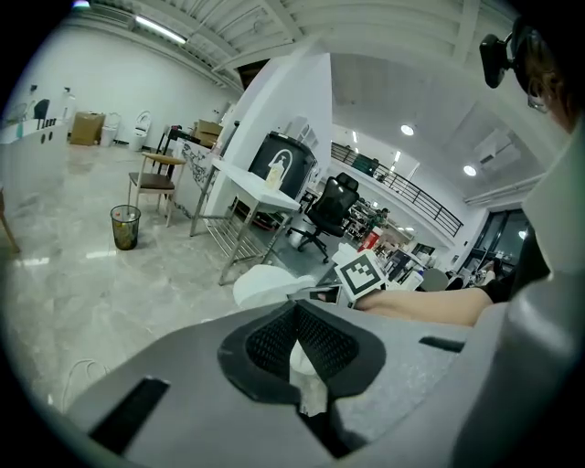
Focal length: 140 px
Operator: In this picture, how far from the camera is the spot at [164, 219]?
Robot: about 1.16 m
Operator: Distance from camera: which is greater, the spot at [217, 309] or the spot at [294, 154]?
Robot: the spot at [294, 154]
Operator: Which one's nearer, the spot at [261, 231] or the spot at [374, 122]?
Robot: the spot at [261, 231]
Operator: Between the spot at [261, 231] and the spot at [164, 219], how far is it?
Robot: about 1.08 m
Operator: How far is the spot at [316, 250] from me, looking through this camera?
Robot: about 1.90 m
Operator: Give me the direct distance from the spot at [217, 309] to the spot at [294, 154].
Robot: about 1.55 m
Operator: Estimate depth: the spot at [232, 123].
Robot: about 1.69 m
